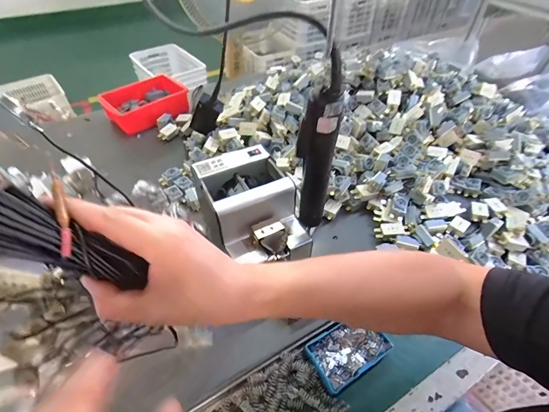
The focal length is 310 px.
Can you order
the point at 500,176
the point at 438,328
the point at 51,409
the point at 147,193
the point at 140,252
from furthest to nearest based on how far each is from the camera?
the point at 500,176 → the point at 147,193 → the point at 438,328 → the point at 140,252 → the point at 51,409

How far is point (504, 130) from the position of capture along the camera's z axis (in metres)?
0.684

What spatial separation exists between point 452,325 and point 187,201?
1.587 feet

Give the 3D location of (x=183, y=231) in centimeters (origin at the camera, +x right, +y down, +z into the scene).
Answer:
(-6.3, 1.8, 21.5)

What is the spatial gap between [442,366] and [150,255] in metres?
0.462

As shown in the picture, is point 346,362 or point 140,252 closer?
point 140,252

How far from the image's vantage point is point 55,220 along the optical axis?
0.187 meters

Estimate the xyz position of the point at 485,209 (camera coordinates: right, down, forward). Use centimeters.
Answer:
(40.4, 0.7, 58.9)

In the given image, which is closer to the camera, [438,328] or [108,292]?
[108,292]

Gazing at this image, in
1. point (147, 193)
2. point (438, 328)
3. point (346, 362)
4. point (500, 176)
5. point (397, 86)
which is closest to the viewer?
point (438, 328)

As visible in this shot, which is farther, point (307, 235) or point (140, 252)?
point (307, 235)

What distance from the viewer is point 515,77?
117.5 centimetres

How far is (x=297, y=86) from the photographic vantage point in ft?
2.329

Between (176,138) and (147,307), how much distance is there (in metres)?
0.641

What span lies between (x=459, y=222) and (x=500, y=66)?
0.943 meters

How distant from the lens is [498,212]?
23.06 inches

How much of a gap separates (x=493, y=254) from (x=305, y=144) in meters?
0.446

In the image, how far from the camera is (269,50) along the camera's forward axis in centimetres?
235.2

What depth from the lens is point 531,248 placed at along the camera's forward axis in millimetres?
561

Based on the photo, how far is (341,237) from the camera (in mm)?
568

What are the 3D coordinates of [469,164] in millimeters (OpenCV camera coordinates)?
(414, -89, 654)

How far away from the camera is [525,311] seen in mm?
254

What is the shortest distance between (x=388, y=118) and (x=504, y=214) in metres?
0.301
